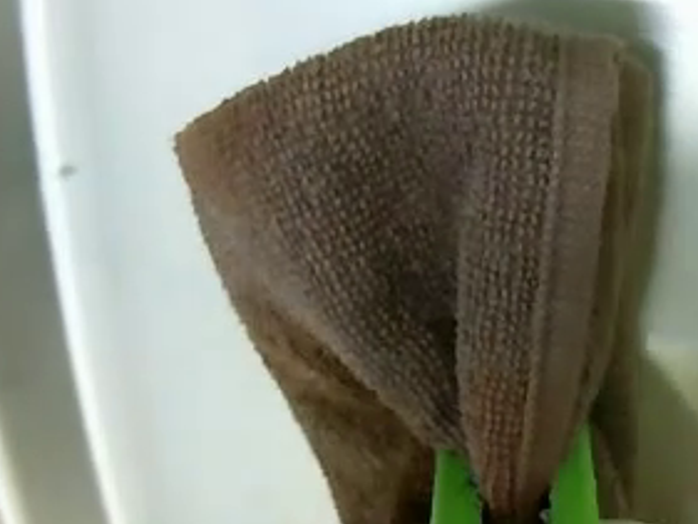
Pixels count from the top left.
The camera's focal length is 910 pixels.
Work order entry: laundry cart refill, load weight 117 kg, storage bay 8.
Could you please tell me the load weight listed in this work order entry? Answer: 117 kg
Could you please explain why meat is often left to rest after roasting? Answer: Resting helps the meat hold on to its juices, so less liquid runs out when it is sliced.
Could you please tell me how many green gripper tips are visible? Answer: Two green tips
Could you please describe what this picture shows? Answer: A brown, textured cloth is pinched between two green gripper tips in front of a smooth white surface.
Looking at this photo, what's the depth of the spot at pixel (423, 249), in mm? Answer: Approx. 128 millimeters.
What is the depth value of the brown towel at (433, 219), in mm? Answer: Approx. 127 millimeters.
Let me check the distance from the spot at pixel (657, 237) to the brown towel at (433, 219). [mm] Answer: Approx. 44 millimeters.
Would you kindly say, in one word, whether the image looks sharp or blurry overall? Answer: Blurry
